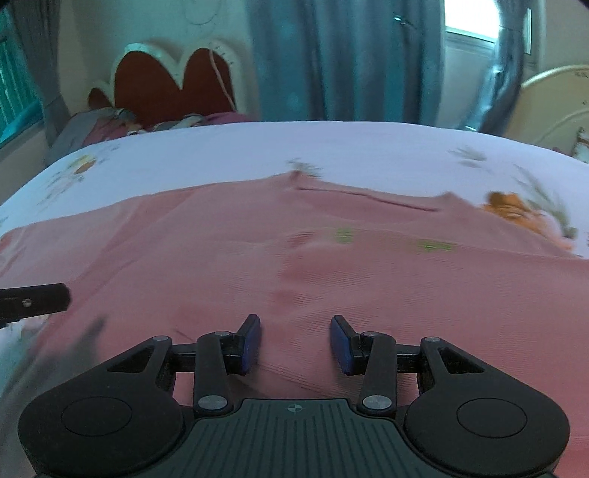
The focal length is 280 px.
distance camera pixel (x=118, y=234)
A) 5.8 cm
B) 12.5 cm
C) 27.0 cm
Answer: C
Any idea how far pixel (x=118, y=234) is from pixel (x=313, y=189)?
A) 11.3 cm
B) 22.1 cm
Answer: B
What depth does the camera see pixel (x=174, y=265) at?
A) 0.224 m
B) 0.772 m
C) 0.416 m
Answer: A
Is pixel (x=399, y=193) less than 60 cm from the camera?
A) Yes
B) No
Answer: A
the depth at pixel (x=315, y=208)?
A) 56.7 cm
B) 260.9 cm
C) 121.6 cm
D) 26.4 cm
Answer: D
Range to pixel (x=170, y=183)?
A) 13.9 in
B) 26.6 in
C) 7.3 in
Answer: A
